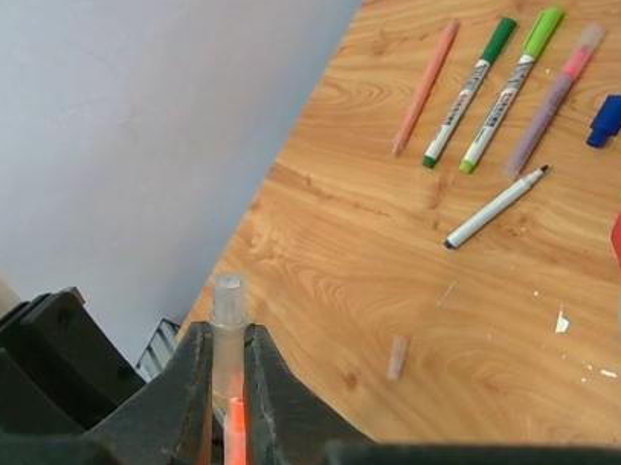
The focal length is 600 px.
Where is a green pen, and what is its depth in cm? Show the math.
Pixel: (550, 17)
Endpoints: (464, 171), (554, 8)
Size in the image = sqrt((554 - 464)^2 + (171 - 8)^2) = 186 px
Physical size ≈ 14.1 cm
Depth = focal length * physical size / size in the image = 600 * 14.1 / 186 = 45.5 cm
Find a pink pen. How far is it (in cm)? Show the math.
Pixel: (594, 32)
Endpoints: (508, 174), (597, 26)
Size in the image = sqrt((597 - 508)^2 + (174 - 26)^2) = 173 px
Physical size ≈ 11.9 cm
Depth = focal length * physical size / size in the image = 600 * 11.9 / 173 = 41.3 cm
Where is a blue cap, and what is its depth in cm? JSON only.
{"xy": [608, 124], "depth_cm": 36.7}
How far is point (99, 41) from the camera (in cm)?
71.8
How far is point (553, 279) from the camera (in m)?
0.363
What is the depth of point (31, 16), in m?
0.686
